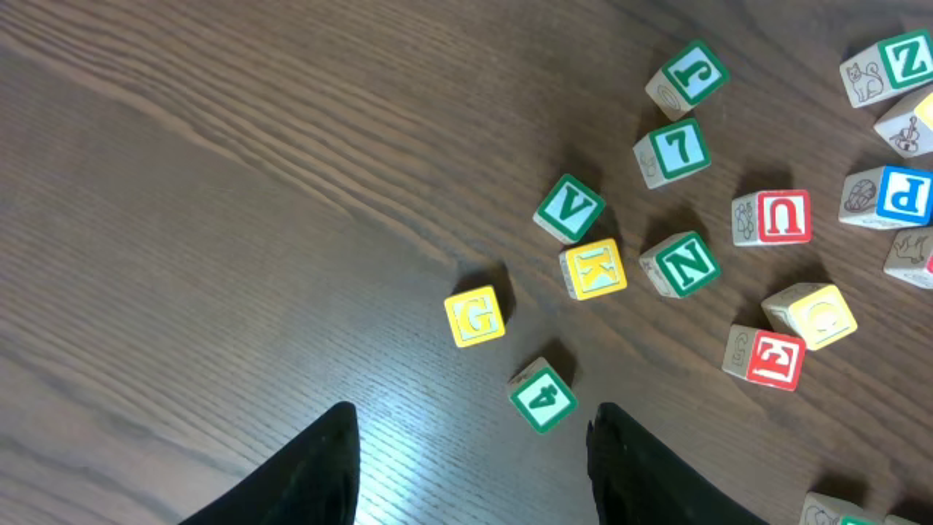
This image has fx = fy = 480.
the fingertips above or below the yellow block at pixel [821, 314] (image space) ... Below
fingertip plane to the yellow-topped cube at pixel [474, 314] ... 0.166 metres
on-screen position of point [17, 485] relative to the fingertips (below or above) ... Below
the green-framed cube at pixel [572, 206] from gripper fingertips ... 0.203 metres
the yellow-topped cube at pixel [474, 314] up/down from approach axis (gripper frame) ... 0.077 metres down
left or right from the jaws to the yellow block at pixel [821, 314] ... Right
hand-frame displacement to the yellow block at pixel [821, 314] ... 0.202 metres right; 0.072 metres down; 0.158 metres forward
